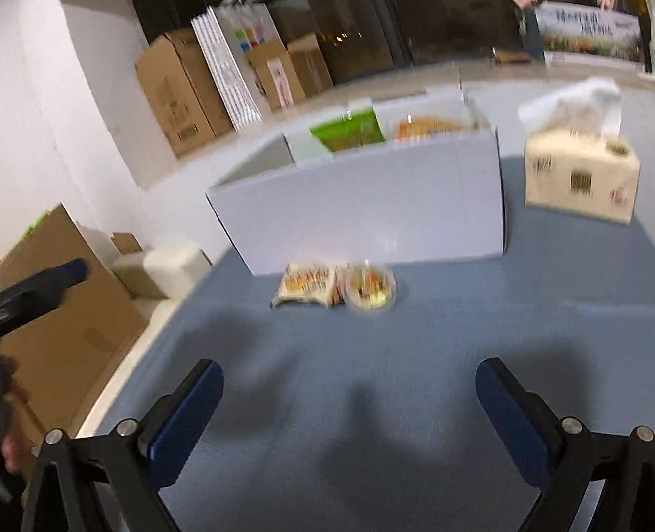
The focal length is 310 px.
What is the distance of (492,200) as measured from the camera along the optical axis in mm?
218

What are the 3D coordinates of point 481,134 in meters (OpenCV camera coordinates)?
(0.111, -0.098, 0.188)

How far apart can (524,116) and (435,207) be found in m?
0.160

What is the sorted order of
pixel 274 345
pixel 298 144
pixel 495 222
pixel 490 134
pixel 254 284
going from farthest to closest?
pixel 298 144 → pixel 254 284 → pixel 274 345 → pixel 495 222 → pixel 490 134

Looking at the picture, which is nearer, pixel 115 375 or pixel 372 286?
pixel 372 286

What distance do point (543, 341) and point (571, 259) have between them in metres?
0.098

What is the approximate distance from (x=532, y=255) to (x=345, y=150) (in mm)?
240

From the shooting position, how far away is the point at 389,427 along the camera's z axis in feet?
0.564

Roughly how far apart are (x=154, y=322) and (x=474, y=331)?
954 mm

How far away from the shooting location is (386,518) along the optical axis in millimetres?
125

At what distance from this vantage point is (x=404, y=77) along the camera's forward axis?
1.903 ft

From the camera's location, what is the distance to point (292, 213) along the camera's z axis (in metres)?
0.289

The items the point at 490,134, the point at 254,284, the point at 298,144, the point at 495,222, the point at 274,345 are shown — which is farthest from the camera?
the point at 298,144

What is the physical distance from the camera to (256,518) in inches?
5.70

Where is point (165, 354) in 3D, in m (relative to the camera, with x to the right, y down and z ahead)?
(-0.192, 0.102, 0.313)

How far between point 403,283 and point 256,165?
0.251m

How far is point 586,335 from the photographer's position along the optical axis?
6.11 inches

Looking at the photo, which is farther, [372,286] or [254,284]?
[254,284]

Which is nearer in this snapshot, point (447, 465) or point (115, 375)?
point (447, 465)

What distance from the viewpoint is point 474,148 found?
0.196m

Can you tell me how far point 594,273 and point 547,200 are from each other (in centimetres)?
11.1

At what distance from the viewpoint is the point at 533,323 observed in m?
0.185

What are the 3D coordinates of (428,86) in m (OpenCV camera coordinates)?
(0.150, -0.278, 0.392)
